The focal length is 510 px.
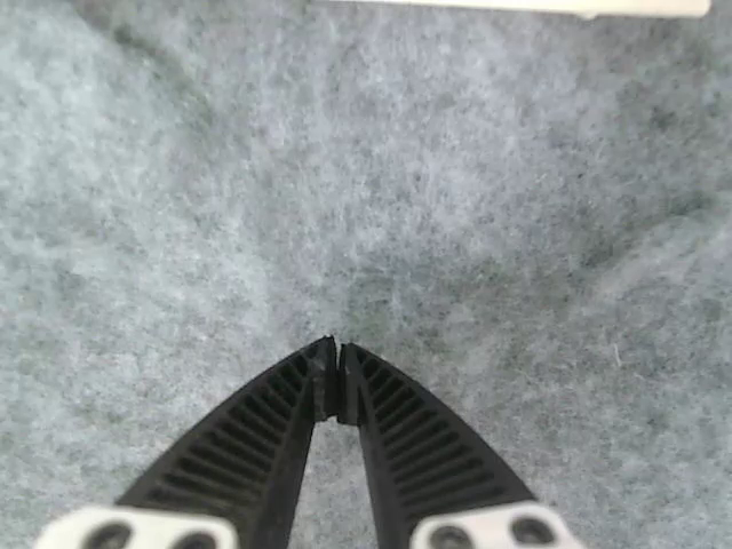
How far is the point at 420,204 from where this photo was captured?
11.9 cm

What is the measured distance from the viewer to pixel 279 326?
12.3cm

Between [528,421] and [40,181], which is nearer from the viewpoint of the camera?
[40,181]

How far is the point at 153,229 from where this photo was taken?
11.5cm

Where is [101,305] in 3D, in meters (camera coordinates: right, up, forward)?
(-0.063, -0.007, 0.119)

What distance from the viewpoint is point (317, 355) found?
0.112 meters

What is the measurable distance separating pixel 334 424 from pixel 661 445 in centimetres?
8.8

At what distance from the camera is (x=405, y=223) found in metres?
0.119

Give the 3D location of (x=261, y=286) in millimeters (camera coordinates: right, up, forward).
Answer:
(-27, -3, 120)

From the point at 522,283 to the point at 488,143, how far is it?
0.112ft

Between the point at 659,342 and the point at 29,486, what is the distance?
165 millimetres

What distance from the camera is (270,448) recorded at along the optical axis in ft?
0.296

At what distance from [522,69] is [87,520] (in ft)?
0.373

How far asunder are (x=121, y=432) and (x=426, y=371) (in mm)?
77

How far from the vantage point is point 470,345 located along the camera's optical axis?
127 millimetres

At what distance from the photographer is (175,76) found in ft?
0.352

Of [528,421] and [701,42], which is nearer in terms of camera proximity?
[701,42]

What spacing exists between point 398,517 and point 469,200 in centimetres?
7.0

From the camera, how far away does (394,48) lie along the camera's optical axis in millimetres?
109

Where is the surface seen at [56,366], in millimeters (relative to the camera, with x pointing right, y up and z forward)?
(-76, -22, 123)

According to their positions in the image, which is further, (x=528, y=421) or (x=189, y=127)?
(x=528, y=421)
